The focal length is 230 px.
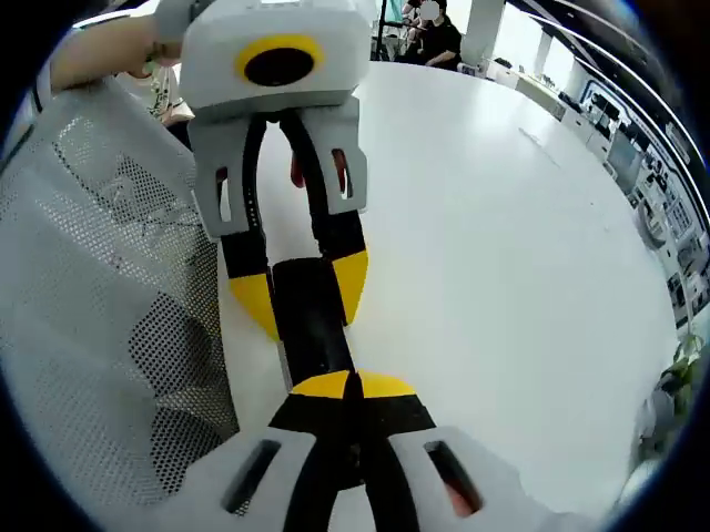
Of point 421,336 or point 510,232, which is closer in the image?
point 421,336

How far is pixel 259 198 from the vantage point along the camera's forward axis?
206 millimetres

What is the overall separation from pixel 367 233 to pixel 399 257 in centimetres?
3.4

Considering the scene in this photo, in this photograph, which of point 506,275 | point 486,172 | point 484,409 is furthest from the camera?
point 486,172

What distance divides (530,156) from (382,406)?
0.46 meters

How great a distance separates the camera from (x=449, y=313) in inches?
6.31

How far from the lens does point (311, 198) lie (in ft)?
0.39

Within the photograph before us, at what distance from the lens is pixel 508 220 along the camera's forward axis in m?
0.21

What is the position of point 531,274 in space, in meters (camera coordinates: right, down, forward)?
(0.176, 0.008, 0.179)

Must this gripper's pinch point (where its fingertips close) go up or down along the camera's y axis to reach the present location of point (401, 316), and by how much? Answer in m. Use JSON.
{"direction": "up", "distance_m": 0.020}

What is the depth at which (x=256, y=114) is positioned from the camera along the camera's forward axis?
8.6 centimetres

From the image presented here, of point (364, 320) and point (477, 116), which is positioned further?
point (477, 116)

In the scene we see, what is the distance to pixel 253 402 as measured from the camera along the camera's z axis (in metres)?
0.12

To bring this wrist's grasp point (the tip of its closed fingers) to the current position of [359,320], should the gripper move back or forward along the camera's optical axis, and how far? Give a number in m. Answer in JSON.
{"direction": "forward", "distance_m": 0.028}

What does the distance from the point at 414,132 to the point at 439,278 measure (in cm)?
22.7

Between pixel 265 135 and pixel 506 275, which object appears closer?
pixel 506 275

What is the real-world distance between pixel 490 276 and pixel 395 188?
122 millimetres

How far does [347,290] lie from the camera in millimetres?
133

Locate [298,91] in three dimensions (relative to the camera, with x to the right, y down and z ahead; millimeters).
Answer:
(-21, -69, 71)

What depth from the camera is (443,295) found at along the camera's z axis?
0.548 feet

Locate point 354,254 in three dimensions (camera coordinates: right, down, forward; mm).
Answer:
(1, -6, 126)

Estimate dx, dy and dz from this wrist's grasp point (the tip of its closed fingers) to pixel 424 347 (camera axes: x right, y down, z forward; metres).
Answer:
(0.038, 0.000, 0.020)

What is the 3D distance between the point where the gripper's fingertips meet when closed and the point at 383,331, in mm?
29

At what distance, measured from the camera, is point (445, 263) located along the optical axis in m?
0.18

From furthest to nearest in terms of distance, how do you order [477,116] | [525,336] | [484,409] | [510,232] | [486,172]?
[477,116] → [486,172] → [510,232] → [525,336] → [484,409]

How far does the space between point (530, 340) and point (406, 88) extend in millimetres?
519

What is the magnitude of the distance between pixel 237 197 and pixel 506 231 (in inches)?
9.40
